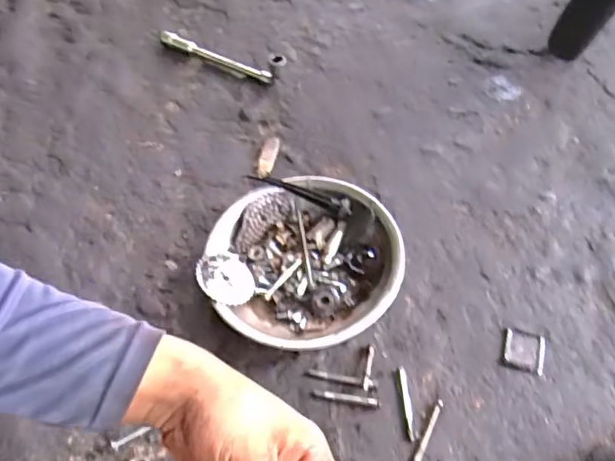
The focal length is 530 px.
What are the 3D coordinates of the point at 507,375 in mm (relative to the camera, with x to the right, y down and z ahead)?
(201, 145, 511)

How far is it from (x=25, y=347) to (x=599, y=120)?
71.9 cm

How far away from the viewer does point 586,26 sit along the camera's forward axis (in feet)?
1.888

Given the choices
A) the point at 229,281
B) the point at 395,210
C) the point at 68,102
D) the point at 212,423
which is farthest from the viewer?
the point at 68,102

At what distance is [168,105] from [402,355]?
1.645 ft

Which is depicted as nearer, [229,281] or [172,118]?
[229,281]

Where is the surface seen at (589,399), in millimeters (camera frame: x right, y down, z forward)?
(275, 165, 490)

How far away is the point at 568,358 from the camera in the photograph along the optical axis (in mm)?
516

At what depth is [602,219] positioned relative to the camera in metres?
0.618

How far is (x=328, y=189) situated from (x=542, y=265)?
0.263 metres

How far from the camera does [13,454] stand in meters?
0.502

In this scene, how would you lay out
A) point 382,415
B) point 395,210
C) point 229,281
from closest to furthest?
point 382,415
point 229,281
point 395,210

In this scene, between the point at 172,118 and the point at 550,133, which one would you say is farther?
the point at 172,118

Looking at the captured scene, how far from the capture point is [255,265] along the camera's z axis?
0.601 m

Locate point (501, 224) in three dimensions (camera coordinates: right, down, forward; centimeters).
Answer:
(23.5, -0.7, 62.1)

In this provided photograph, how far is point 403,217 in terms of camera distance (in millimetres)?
643

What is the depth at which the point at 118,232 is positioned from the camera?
0.650m

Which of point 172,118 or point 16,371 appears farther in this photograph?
point 172,118

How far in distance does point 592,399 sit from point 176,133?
0.608 meters

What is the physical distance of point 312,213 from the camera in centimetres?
62.8

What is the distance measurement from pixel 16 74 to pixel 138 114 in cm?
18.9

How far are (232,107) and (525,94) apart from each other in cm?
42.8

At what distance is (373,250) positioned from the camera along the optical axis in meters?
0.585
